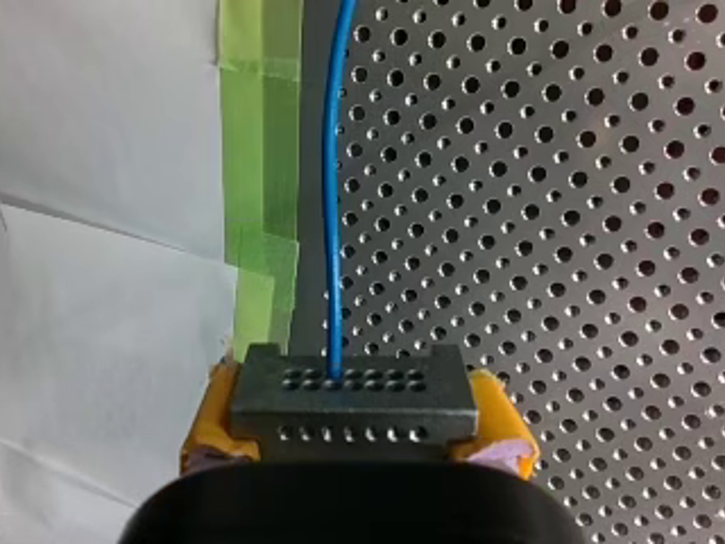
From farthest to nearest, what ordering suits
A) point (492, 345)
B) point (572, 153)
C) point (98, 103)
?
point (98, 103)
point (492, 345)
point (572, 153)

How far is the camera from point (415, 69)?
359 mm

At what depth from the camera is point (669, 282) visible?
35.1cm

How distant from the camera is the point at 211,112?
1.340 feet

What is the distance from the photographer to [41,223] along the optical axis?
0.48m

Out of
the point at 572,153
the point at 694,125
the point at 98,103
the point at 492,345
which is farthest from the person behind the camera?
the point at 98,103

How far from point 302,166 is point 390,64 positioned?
77 mm

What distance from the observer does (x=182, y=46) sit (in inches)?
15.83

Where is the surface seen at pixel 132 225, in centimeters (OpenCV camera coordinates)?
(-15.5, -3.1, 45.8)

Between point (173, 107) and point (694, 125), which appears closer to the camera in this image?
point (694, 125)

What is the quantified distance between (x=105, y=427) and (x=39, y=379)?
70 mm

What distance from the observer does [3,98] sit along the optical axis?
0.47 meters

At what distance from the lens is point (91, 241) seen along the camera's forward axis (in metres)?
0.47

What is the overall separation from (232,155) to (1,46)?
0.18m

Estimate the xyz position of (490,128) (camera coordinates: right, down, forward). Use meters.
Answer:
(0.066, -0.074, 0.357)

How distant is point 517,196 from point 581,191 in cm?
3.1

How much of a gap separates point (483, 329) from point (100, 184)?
0.27 m

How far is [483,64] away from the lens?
0.35 meters

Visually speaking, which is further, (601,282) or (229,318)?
(229,318)

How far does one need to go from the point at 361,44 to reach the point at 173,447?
12.97 inches

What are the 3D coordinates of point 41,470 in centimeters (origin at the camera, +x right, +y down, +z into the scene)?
(-28.8, 17.8, 60.4)

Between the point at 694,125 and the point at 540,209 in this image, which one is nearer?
the point at 694,125

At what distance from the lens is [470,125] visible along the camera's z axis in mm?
363
